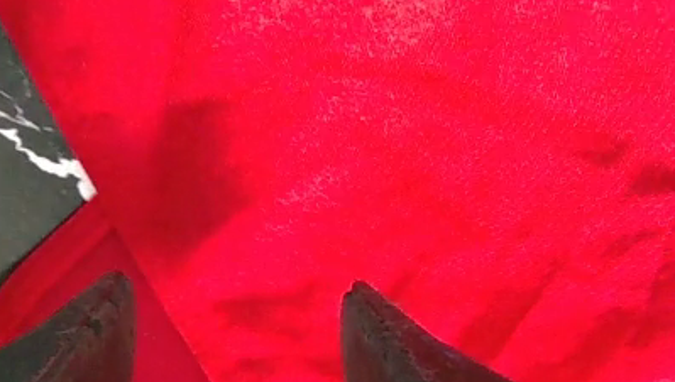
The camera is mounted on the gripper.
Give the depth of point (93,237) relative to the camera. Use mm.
175 mm.

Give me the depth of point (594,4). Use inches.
7.1 in.

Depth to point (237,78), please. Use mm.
167 mm.

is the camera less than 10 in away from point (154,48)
Yes.

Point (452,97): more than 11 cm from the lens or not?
Yes.

